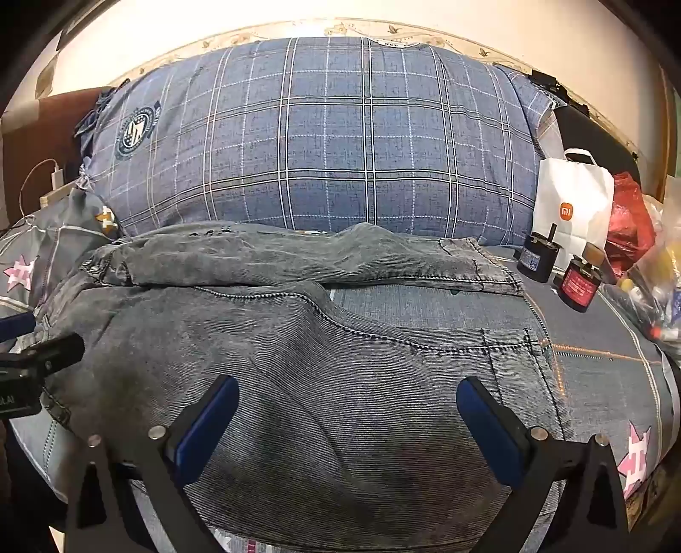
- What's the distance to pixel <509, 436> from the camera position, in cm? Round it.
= 6
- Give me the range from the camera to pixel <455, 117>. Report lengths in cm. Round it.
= 39
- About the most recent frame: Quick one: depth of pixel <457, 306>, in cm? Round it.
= 25
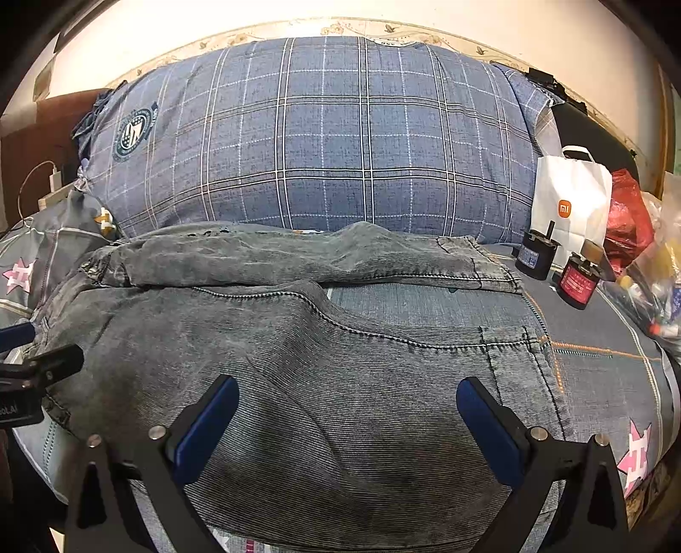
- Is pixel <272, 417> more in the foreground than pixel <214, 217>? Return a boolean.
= True
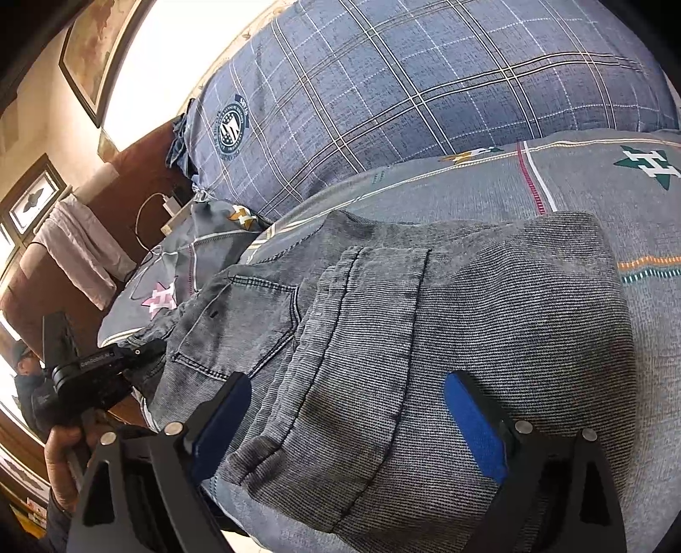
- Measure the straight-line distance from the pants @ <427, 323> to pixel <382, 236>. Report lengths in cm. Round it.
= 10
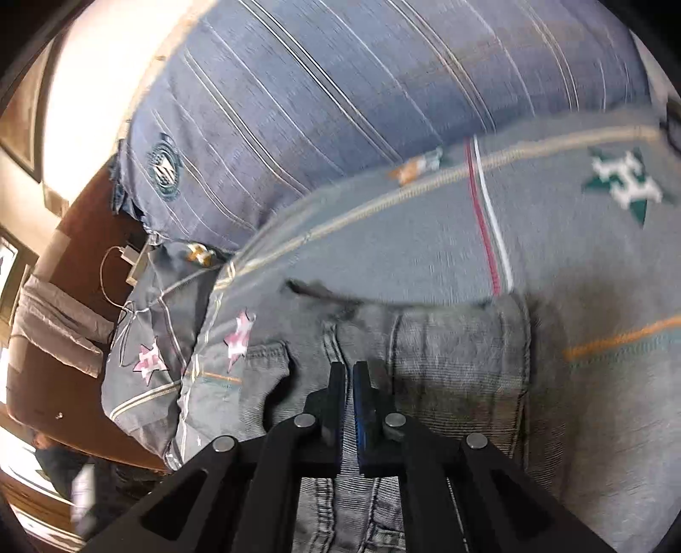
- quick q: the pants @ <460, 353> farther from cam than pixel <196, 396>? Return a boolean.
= False
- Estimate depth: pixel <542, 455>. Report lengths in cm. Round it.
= 9
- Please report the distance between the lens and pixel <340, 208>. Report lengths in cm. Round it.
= 35
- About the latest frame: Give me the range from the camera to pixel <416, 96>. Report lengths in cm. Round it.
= 26
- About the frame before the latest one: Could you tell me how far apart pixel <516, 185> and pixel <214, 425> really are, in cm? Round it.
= 26
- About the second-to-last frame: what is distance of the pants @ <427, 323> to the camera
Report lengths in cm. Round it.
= 12
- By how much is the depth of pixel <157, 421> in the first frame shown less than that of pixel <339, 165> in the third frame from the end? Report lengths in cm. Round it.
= 30
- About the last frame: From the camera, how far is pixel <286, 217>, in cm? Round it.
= 43
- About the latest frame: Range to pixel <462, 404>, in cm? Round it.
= 11
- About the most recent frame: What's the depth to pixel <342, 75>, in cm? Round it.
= 26
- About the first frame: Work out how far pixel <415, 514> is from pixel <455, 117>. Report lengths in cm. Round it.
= 58
